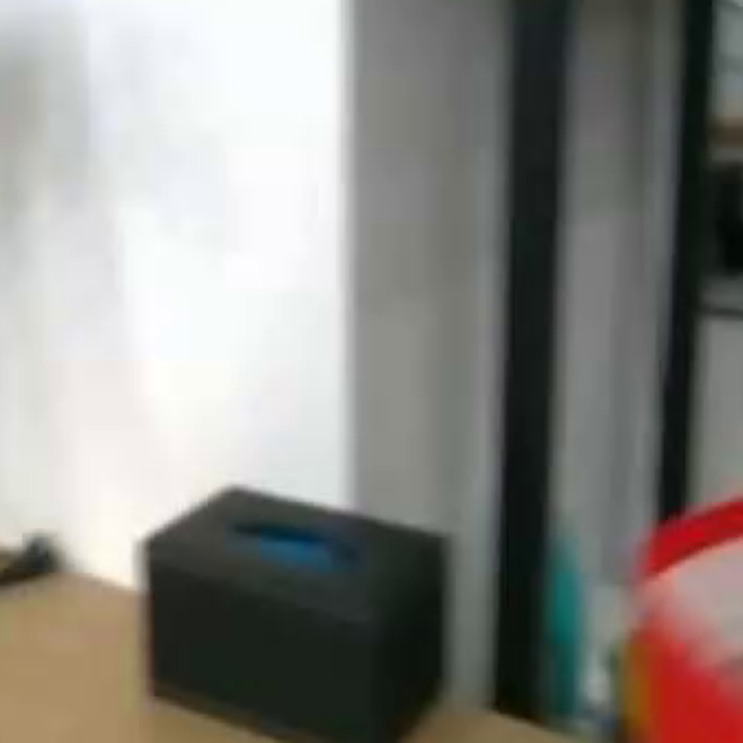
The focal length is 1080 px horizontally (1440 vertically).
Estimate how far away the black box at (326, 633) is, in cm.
79.0
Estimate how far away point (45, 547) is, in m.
1.027
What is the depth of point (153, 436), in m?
0.953
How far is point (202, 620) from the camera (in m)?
0.793
